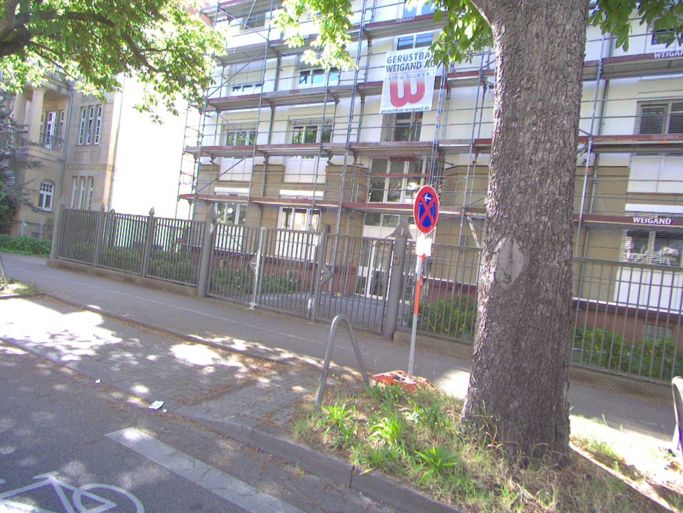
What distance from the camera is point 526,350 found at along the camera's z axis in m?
3.18

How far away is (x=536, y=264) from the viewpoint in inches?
125

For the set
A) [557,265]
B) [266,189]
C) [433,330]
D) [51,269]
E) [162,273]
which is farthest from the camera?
[266,189]

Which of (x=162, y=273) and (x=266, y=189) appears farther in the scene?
(x=266, y=189)

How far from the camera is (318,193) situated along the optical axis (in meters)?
16.5

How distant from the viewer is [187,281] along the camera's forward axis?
1203 centimetres

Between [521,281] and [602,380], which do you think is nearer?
[521,281]

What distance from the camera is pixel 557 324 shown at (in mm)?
3138

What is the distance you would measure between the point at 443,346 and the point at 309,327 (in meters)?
2.83

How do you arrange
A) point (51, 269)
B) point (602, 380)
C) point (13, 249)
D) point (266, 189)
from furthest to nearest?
1. point (13, 249)
2. point (266, 189)
3. point (51, 269)
4. point (602, 380)

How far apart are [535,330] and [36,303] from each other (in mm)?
9232

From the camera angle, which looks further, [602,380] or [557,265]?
[602,380]

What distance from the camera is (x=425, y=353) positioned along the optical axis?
760 cm

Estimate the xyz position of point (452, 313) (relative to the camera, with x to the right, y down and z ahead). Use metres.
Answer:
(2.22, 1.09, 8.39)

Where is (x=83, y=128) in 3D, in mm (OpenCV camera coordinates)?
(-15156, -7241, 24988)

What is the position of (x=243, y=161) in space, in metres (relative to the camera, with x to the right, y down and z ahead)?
(-4.40, -4.08, 18.95)

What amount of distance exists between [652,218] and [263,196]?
13.2 meters

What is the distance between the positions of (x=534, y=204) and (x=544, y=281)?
0.56 metres

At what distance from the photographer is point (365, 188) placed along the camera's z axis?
1613 cm

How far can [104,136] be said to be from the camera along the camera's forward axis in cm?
2386

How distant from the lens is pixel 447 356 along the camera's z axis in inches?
298

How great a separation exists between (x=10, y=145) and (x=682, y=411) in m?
28.6

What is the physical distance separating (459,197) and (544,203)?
1104 cm
